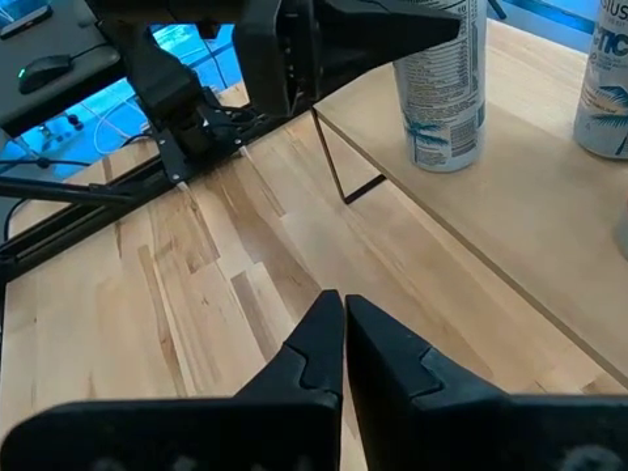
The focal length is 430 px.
Give an estimate of the distance between the shelf at (539, 196) and pixel (186, 212).
=> ~47.3 cm.
Which is the far one, the shelf at (539, 196) or pixel (84, 267)?
=> Pixel (84, 267).
Along the viewing direction, how far away is pixel (168, 325)?
=> ~50.2 cm.
Camera-to-pixel (351, 431) range?
=> ~37.2 cm.
Pixel (8, 351) vs pixel (42, 47), which is nearer the lens?
=> Pixel (8, 351).
What's the camera's distance to pixel (186, 212)?
=> ~61.6 cm.
